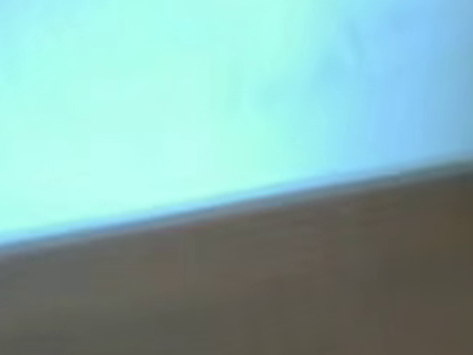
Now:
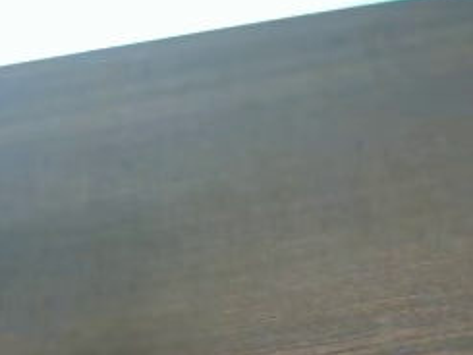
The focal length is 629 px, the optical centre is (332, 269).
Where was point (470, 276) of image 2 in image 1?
out of view
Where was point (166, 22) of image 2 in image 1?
[201, 203]
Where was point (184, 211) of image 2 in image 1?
out of view
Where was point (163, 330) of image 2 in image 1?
out of view
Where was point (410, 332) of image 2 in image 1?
out of view
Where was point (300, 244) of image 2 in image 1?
out of view
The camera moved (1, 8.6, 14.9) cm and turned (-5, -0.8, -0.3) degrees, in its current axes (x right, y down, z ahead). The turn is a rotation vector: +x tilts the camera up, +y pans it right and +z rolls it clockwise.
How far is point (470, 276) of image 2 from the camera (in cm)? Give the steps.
Same point in image 1: out of view, so can't triangulate
Depth: about 31.9 cm
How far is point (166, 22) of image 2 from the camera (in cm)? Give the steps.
Same point in image 1: (201, 203)
Lens distortion: small
Corrected for the turn = (201, 203) rotated by (5, 0.8, 0.3) degrees = (209, 146)
Disparity in y = 146 - 22 = 124 px
Pixels from centre = 146 - 269 = -123 px
Depth = (focal length * move down - pixels from centre * move ahead) / disparity = (629 * 8.6 - (-123) * 14.9) / 124 = (5409.4 - (-1832.7)) / 124 = 7242.1 / 124 = 58.4 cm
